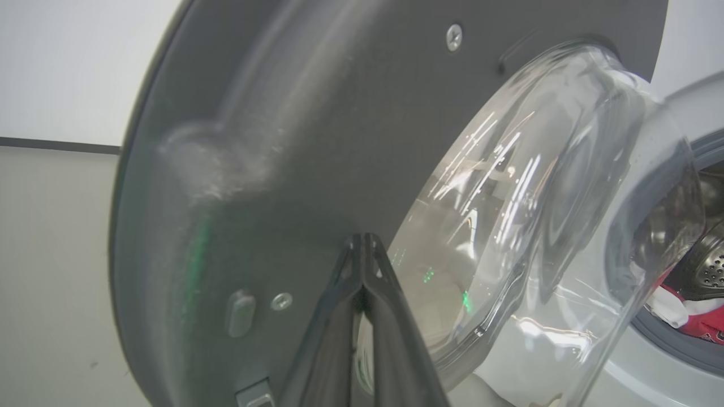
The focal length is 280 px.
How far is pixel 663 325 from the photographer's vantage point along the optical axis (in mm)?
385

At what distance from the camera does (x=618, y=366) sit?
1.351ft

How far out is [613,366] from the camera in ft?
1.36

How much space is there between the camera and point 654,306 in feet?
1.31

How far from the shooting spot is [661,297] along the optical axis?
1.312 feet
